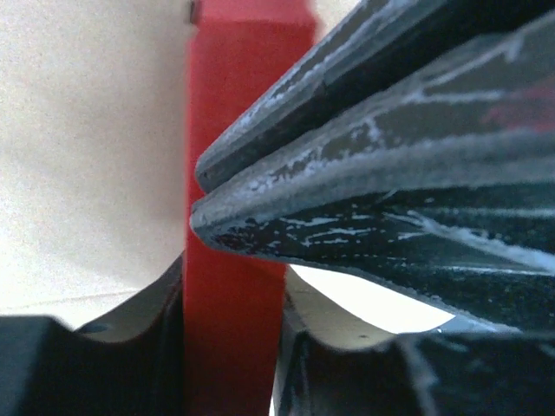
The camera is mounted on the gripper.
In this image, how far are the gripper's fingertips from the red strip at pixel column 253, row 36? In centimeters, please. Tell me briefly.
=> roughly 9.8 cm
